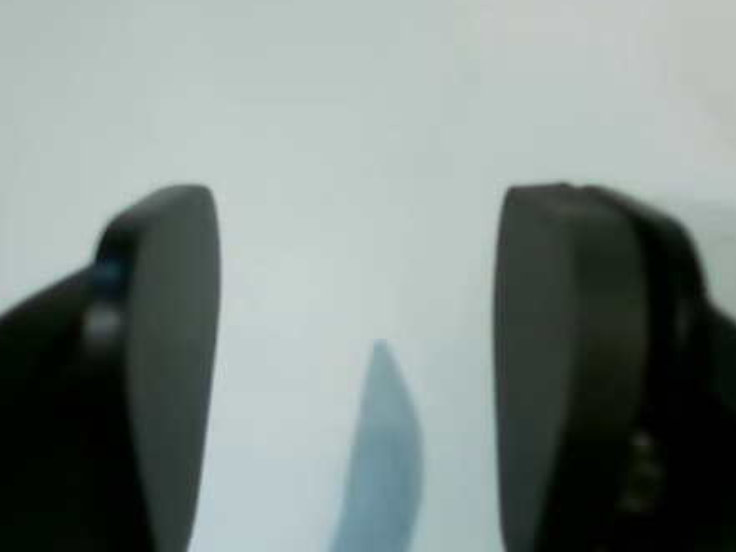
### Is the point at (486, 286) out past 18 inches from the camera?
no

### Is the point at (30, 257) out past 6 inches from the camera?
yes

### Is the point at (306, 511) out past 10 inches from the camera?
no

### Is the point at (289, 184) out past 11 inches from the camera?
no

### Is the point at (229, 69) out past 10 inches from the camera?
no

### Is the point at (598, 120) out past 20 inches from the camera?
no

